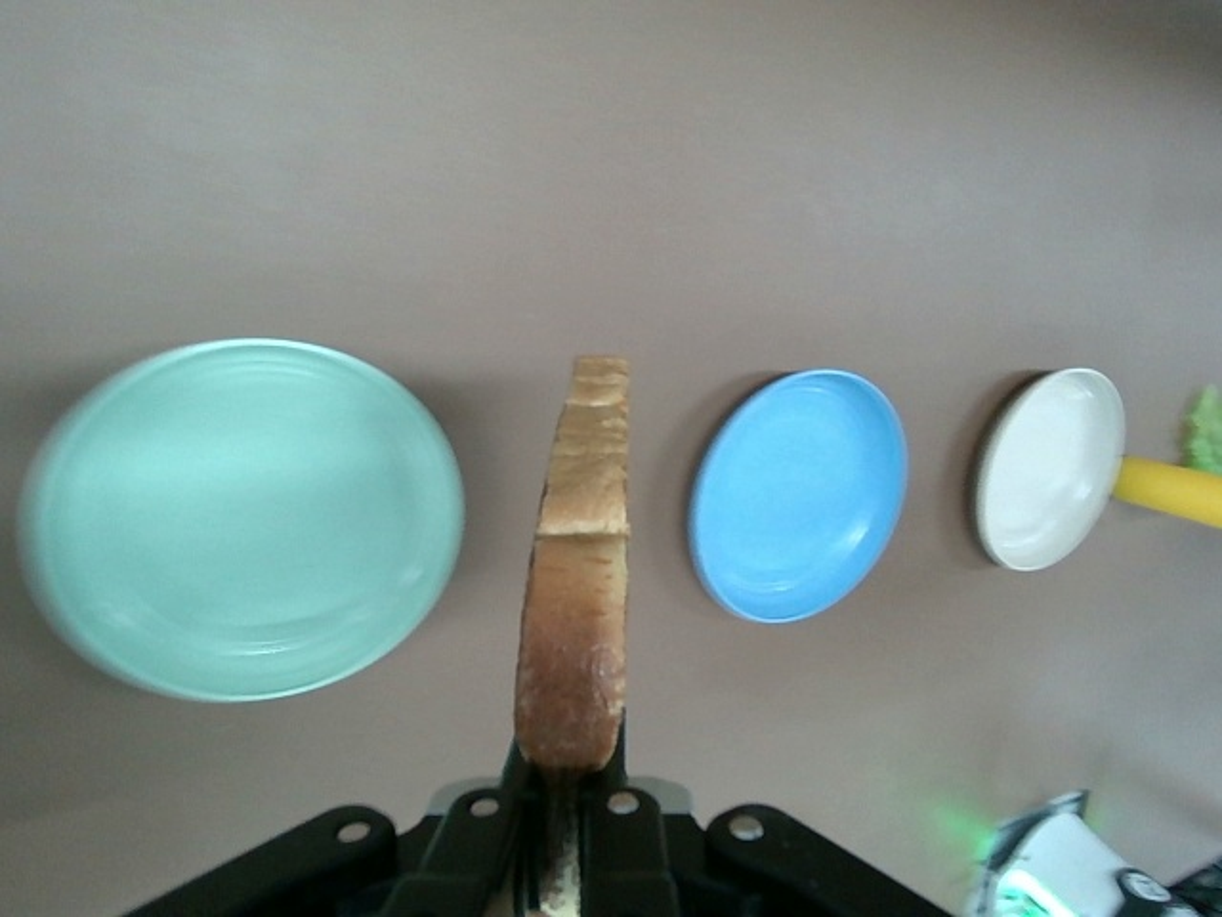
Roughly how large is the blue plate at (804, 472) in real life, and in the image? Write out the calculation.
True size: about 19.7 cm
Edges: (739, 614), (857, 377)
Size in pixels = sqrt((857 - 739)^2 + (614 - 377)^2) = 265 px
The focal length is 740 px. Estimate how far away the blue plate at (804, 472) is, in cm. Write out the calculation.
Depth = focal length * true size / size in pixels = 740 * 19.7 / 265 = 55.0 cm
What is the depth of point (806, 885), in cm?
9.5
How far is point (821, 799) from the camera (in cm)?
69.7
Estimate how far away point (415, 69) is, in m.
0.385
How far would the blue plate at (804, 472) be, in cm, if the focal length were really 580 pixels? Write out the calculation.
Depth = focal length * true size / size in pixels = 580 * 19.7 / 265 = 43.1 cm
